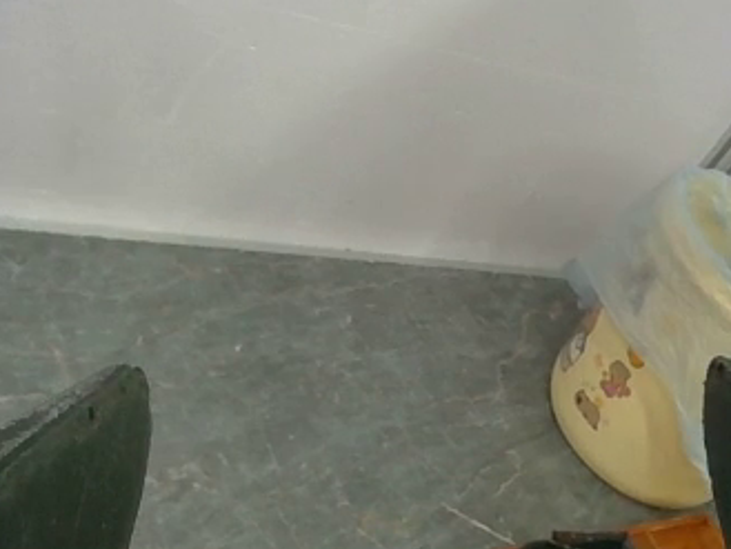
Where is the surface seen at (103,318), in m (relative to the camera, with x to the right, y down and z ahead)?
(-0.210, 0.036, 0.793)

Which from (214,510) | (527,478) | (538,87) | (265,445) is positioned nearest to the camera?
(214,510)

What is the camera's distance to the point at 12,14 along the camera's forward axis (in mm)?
721

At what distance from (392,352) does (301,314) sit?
0.093 metres

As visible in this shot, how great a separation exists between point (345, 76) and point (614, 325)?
33.2cm

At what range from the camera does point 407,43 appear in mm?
852

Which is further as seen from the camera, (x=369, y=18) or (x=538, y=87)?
(x=538, y=87)

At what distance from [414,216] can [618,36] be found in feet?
0.906

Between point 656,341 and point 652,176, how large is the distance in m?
0.346

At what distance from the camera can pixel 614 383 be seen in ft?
2.851

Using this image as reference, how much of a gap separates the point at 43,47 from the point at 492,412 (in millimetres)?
501

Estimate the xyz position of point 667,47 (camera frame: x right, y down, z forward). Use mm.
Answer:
(309, -231, 956)

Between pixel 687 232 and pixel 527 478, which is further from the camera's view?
pixel 527 478

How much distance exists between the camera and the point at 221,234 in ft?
3.052

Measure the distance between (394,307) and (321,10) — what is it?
0.996ft

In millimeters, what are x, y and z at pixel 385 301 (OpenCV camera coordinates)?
(22, 26, 959)

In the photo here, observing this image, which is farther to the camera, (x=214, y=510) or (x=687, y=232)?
(x=687, y=232)

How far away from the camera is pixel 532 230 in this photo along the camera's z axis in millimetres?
1093

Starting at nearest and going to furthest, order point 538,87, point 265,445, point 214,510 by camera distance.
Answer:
point 214,510 < point 265,445 < point 538,87

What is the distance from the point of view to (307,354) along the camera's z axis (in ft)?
2.822

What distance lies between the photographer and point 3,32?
72.8cm

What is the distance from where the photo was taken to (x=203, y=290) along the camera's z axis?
33.97 inches

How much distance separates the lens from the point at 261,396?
804 millimetres
